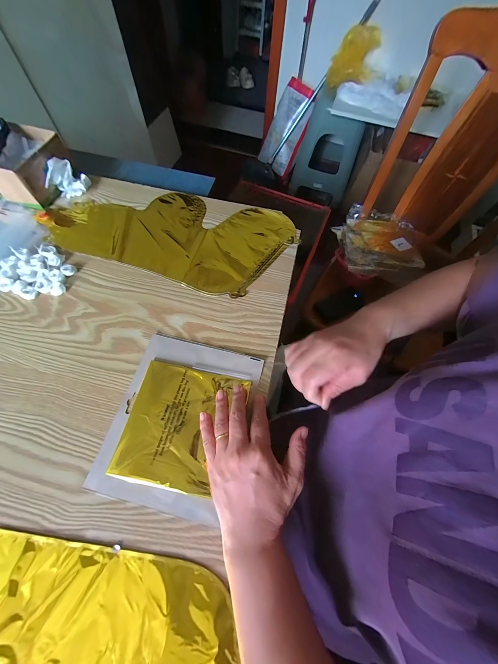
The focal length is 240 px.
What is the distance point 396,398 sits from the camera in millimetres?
216

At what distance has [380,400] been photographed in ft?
0.774

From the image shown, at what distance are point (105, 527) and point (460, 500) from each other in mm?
320

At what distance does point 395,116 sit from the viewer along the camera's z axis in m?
1.228

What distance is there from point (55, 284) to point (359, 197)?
2004 mm

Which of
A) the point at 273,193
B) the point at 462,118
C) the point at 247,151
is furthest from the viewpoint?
the point at 247,151

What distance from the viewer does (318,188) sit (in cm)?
171.8

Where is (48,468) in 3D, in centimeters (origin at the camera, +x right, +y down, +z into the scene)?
(-23.0, 15.6, 27.4)

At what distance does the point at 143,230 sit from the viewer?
434 mm

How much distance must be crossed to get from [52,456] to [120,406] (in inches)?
3.40

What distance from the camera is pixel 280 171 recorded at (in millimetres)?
1758

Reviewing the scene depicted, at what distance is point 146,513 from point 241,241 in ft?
1.343

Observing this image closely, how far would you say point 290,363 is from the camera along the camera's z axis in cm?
27.8

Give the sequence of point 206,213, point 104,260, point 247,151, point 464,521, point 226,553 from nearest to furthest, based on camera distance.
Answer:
point 464,521
point 226,553
point 104,260
point 206,213
point 247,151

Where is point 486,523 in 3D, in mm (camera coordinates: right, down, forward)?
(142, 115, 143)

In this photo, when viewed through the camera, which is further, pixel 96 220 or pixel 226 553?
pixel 96 220

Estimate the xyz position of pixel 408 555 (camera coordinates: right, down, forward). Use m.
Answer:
(0.105, 0.147, 0.157)

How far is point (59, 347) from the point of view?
337mm

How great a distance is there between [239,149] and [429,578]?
254.5 cm

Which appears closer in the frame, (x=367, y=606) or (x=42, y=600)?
(x=367, y=606)

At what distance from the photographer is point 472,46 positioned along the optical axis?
54.6 centimetres

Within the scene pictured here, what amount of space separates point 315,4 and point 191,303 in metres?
2.130
